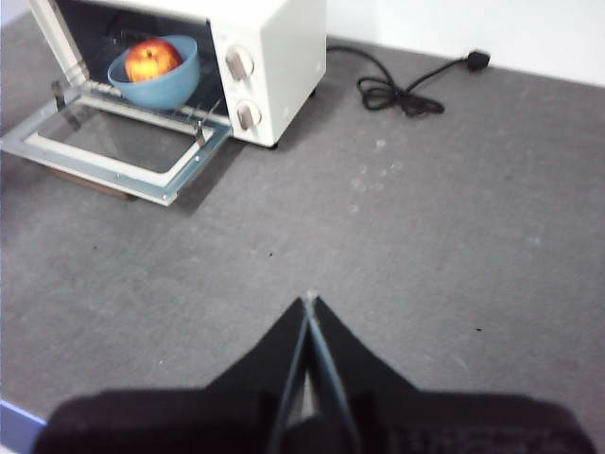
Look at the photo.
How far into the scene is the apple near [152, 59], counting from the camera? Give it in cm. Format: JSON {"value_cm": 53.1}
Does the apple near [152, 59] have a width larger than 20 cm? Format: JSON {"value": false}
